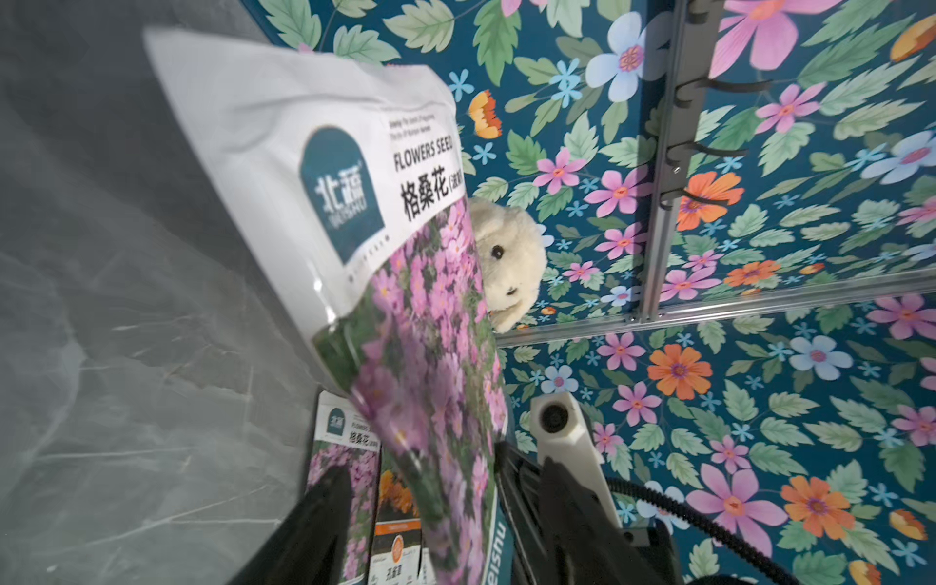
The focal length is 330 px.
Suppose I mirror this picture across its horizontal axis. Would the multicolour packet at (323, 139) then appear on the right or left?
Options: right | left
left
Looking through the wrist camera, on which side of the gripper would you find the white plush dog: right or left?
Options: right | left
right
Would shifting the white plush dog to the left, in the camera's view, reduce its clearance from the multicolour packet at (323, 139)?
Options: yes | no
yes
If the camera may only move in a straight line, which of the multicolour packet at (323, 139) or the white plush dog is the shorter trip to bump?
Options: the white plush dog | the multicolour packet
the multicolour packet
